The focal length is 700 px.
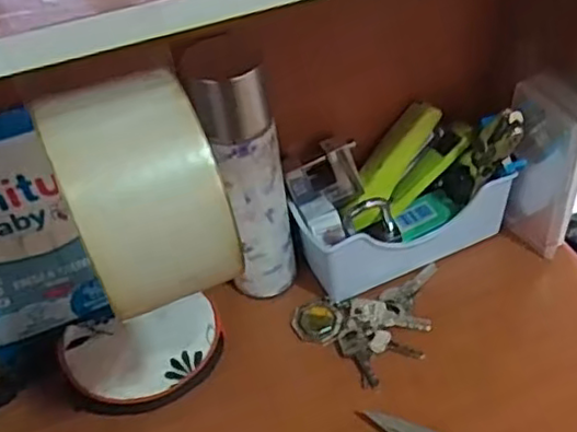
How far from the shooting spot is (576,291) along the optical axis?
19.65 inches

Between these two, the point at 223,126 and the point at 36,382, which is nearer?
the point at 223,126

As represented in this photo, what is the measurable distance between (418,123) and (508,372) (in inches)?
7.42

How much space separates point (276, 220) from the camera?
1.549ft

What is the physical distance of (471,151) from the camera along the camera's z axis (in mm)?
511

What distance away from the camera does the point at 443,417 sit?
1.451 feet

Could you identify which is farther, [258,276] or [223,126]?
[258,276]

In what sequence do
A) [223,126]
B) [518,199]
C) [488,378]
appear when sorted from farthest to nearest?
[518,199]
[488,378]
[223,126]

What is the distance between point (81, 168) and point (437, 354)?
0.315m

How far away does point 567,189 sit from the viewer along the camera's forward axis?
18.44 inches

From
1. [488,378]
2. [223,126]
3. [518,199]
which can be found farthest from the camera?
[518,199]

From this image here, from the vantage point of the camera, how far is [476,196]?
1.641 feet

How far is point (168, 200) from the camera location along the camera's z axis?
0.781ft

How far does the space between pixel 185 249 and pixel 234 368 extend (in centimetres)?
25.4

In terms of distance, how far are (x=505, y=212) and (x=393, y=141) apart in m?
0.114

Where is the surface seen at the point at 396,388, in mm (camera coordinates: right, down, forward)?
(72, 115, 455)

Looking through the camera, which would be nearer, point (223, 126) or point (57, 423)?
point (223, 126)

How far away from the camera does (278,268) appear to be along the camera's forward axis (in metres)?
0.498

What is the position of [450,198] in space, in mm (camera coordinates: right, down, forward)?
(131, -14, 552)

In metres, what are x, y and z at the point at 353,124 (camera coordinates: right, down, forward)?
(0.047, -0.066, 0.504)

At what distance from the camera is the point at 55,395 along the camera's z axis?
483 millimetres

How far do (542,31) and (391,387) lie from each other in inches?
10.16

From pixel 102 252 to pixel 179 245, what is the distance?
2.5cm
